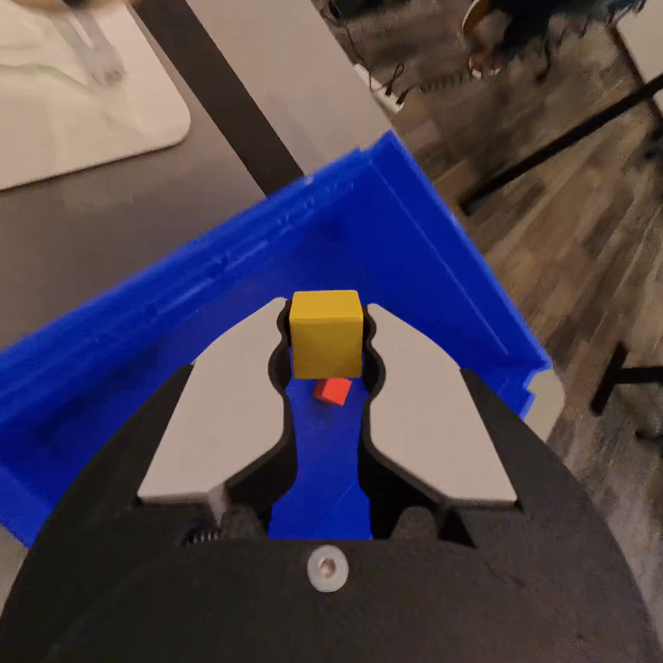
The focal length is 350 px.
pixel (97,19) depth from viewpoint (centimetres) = 25.2
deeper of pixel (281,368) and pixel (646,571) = pixel (646,571)
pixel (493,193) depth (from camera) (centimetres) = 178.1
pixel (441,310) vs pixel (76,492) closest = pixel (76,492)
